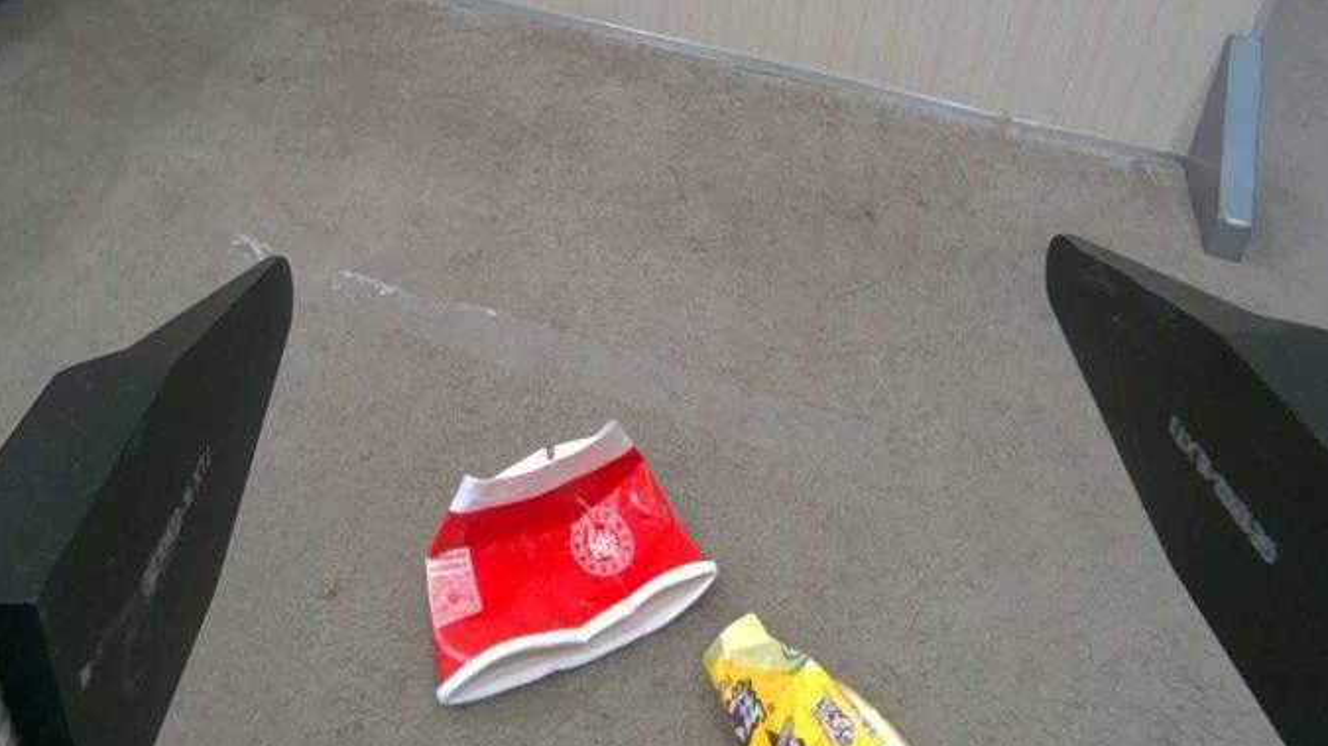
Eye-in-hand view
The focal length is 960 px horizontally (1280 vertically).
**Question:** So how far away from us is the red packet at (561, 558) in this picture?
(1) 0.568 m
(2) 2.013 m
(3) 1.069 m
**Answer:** (1) 0.568 m

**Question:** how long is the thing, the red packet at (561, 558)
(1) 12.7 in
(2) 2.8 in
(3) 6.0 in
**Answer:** (3) 6.0 in

